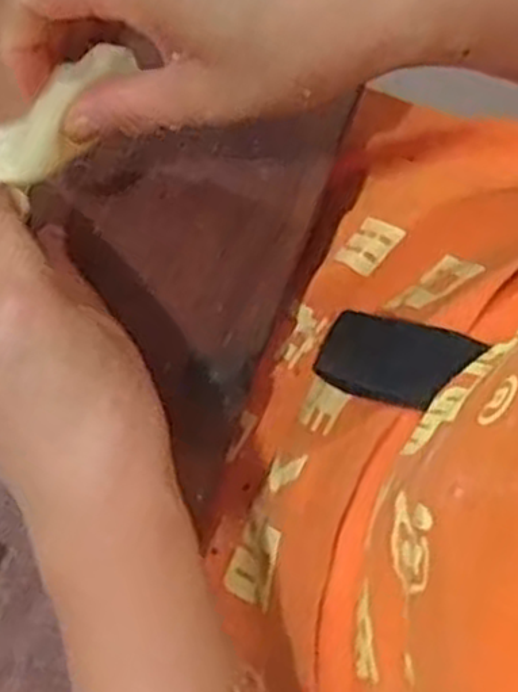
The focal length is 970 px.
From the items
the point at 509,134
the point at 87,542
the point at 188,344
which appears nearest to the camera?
the point at 87,542

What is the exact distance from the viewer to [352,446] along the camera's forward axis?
381 millimetres

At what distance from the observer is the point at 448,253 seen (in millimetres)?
439

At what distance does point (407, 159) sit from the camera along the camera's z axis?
1.582 ft

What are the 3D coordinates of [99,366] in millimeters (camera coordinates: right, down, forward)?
(-56, 7, 339)

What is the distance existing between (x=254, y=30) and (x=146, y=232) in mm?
135

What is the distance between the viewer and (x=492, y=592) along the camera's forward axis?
0.229 m

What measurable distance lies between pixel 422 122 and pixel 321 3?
0.621 ft

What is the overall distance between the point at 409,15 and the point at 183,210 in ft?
0.468

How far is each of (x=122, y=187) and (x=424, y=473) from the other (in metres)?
0.192

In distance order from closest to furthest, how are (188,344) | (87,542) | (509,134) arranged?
(87,542), (188,344), (509,134)

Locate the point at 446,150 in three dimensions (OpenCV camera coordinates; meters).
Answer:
(0.090, -0.096, 0.480)

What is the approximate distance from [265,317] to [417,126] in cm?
13.2

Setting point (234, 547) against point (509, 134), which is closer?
point (234, 547)

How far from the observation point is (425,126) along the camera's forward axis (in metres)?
0.478

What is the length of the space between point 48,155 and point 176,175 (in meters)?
0.083

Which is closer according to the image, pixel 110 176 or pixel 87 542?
pixel 87 542

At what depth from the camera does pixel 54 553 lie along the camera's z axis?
33.9 centimetres

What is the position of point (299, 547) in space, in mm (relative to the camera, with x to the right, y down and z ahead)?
(14, 76, 384)

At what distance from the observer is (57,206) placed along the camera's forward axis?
411mm

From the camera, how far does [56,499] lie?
0.337m

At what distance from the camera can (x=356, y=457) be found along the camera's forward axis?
1.233 ft
